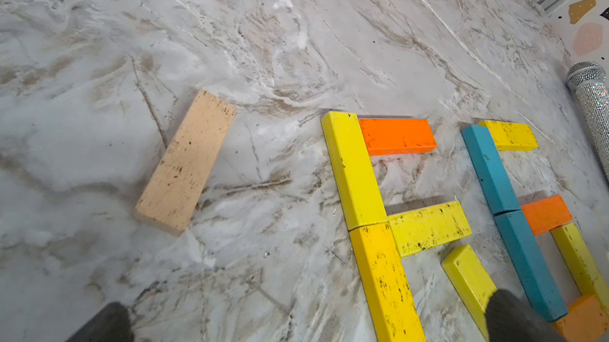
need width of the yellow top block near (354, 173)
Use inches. 1.3
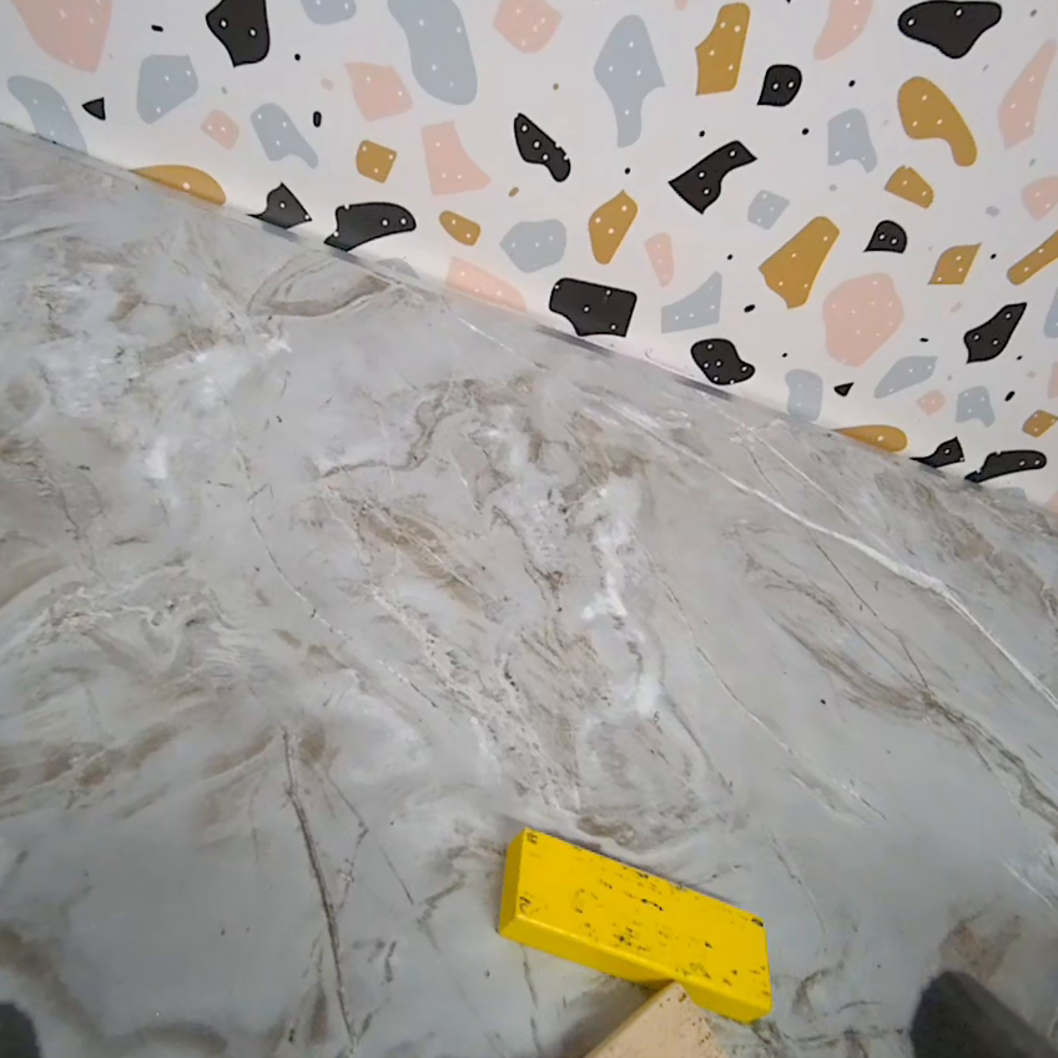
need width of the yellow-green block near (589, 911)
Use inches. 1.3
